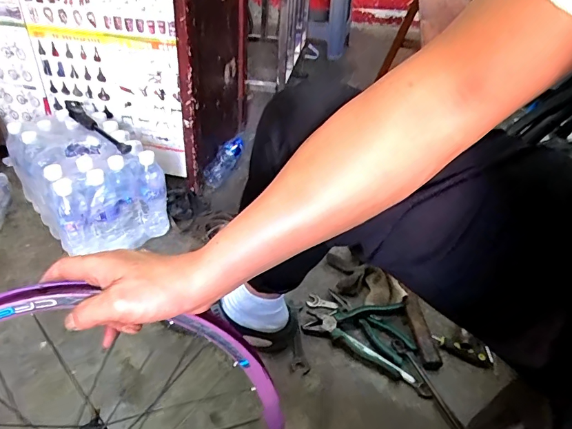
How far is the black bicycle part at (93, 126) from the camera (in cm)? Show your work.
Endpoints: (65, 101), (127, 153)
Physical span ≈ 18.7 cm
Span in pixels = √((127 − 65)² + (153 − 101)²) = 81 px
Focal length ≈ 420 px
Distance = focal length × physical span ÷ span in pixels = 420 × 18.7 ÷ 81 = 97.0 cm
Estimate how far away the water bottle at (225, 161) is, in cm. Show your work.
Endpoints: (241, 137), (207, 186)
Physical span ≈ 17.5 cm
Span in pixels = √((241 − 207)² + (186 − 137)²) = 60 px
Distance = focal length × physical span ÷ span in pixels = 420 × 17.5 ÷ 60 = 122.5 cm
